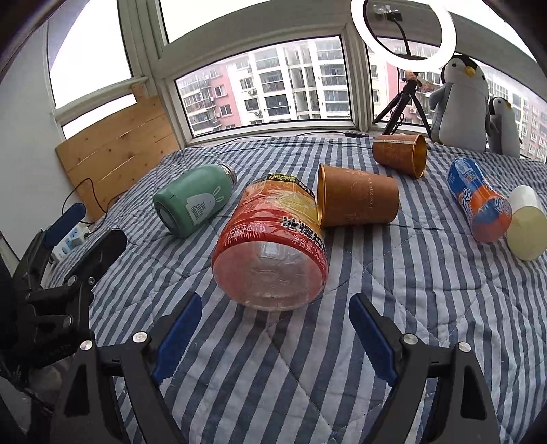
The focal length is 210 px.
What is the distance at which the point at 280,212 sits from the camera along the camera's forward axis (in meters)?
0.142

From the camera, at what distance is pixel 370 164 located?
337 mm

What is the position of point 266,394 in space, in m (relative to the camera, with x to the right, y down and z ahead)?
(-0.006, 0.112, 0.119)

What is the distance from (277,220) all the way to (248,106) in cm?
68.3

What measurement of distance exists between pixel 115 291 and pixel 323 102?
2.307 feet

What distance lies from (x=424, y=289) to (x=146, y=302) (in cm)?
28.8

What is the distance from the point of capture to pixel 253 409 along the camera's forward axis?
112mm

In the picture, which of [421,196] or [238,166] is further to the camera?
[238,166]

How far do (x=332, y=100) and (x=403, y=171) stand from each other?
0.405 meters

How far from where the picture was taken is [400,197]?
0.833ft

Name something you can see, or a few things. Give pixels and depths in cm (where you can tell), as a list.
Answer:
- wooden board [120, 143]: 50.3 cm
- tripod [407, 92]: 34.0 cm
- orange-red cut bottle cup [273, 246]: 12.4 cm
- green flask [192, 198]: 25.4 cm
- cream cup [527, 221]
- blue-orange bottle [480, 201]

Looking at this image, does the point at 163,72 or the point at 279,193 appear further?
the point at 163,72

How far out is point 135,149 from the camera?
22.28 inches

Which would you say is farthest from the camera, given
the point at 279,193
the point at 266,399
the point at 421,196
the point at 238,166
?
the point at 238,166

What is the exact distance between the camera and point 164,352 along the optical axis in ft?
0.210

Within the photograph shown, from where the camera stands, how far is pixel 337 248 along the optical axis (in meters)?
0.210

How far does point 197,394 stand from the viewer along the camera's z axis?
0.399 feet

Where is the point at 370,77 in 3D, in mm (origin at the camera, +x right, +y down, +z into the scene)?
(274, -458, 427)
